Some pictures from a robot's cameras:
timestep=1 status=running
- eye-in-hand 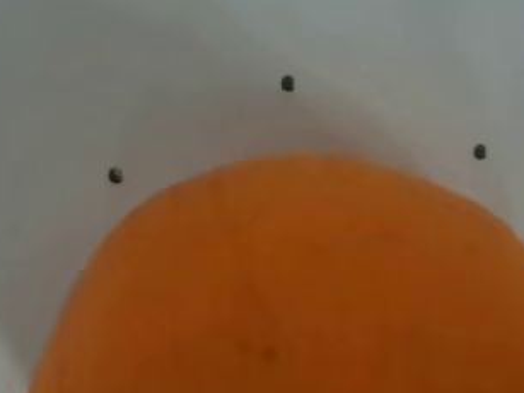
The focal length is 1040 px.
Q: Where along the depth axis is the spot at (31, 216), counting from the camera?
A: 0.178 metres
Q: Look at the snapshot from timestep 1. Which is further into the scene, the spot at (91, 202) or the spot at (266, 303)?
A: the spot at (91, 202)
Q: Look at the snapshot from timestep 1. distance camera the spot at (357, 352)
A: 0.118 metres
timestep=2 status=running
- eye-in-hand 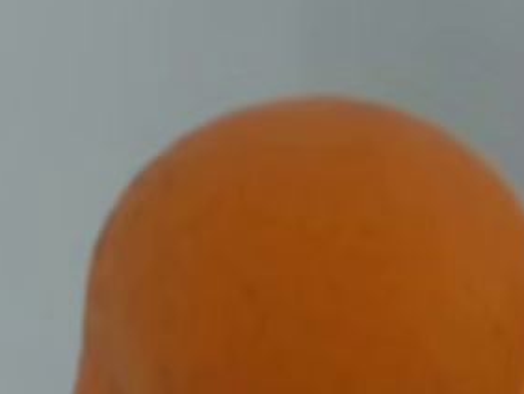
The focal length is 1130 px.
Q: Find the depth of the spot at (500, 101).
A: 0.318 metres
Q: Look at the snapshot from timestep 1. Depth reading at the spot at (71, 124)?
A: 0.174 metres
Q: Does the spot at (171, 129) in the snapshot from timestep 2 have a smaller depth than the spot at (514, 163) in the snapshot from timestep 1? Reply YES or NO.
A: NO
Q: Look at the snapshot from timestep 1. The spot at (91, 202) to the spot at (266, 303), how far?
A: 0.065 metres
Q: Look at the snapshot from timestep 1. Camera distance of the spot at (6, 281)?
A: 0.182 metres
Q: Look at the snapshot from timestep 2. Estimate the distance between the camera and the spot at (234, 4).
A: 0.314 metres
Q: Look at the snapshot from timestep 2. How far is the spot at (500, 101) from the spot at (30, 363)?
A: 0.153 metres
